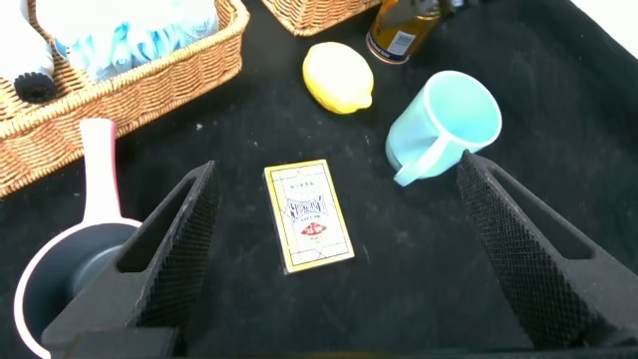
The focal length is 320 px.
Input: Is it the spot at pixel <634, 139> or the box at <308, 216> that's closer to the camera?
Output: the box at <308, 216>
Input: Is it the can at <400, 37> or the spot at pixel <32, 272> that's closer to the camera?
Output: the spot at pixel <32, 272>
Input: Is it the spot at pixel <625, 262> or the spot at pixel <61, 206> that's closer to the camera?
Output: the spot at pixel <61, 206>
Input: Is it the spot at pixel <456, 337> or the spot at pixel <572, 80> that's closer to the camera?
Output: the spot at pixel <456, 337>
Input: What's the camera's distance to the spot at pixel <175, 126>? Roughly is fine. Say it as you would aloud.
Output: thirty-one centimetres
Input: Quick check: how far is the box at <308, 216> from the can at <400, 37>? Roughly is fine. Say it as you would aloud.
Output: twenty-five centimetres
